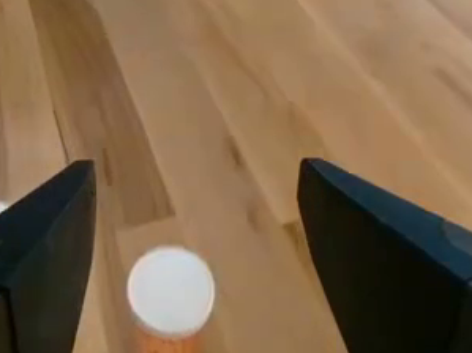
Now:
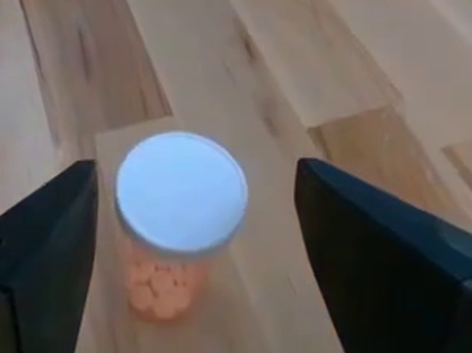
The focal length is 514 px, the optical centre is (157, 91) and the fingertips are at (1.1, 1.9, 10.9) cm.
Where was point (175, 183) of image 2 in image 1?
[168, 285]
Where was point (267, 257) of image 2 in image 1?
[251, 333]
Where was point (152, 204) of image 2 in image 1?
[154, 300]
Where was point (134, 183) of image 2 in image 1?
[141, 286]
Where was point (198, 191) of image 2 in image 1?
[183, 291]
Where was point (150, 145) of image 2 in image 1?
[152, 260]
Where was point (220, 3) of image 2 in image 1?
[214, 119]
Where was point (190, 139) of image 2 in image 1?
[181, 256]
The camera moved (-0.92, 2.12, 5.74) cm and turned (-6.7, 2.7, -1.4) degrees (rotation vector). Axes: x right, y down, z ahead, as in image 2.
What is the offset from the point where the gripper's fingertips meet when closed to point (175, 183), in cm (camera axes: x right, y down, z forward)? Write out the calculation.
Same point in image 1: (168, 285)
Lens distortion: small
With the camera's turn undone = (168, 285) rotated by (6.7, -2.7, 1.4) degrees = (140, 219)
Disparity in y = 219 − 183 = 36 px
Pixels from centre = 219 − 91 = 128 px
Depth = (focal length × move down − pixels from centre × move ahead) ÷ disparity = (514 × 2.12 − 128 × 5.74) ÷ 36 = (1089.68 − 734.72) ÷ 36 = 354.96 ÷ 36 = 9.9 cm
Right of the camera = (x − centre x) × depth ÷ focal length = (175 − 157) × 9.9 ÷ 514 = 0.3 cm
Down from the camera = (y − centre y) × depth ÷ focal length = (183 − 91) × 9.9 ÷ 514 = 1.8 cm
From the fingertips = (right, down, depth) − fingertips = (0.3, 1.8, 9.9) − (1.1, 1.9, 10.9) = (-0.8, -0.1, -1.0) cm
Between the fingers? yes
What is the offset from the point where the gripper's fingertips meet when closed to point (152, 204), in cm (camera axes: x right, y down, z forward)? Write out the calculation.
Same point in image 1: (154, 300)
Lens distortion: small
With the camera's turn undone = (154, 300) rotated by (6.7, -2.7, 1.4) degrees = (126, 233)
Disparity in y = 233 − 204 = 29 px
Pixels from centre = 233 − 91 = 142 px
Depth = (focal length × move down − pixels from centre × move ahead) ÷ disparity = (514 × 2.12 − 142 × 5.74) ÷ 29 = (1089.68 − 815.08) ÷ 29 = 274.6 ÷ 29 = 9.5 cm
Right of the camera = (x − centre x) × depth ÷ focal length = (152 − 157) × 9.5 ÷ 514 = -0.1 cm
Down from the camera = (y − centre y) × depth ÷ focal length = (204 − 91) × 9.5 ÷ 514 = 2.1 cm
From the fingertips = (right, down, depth) − fingertips = (-0.1, 2.1, 9.5) − (1.1, 1.9, 10.9) = (-1.2, 0.2, -1.4) cm
Between the fingers? yes
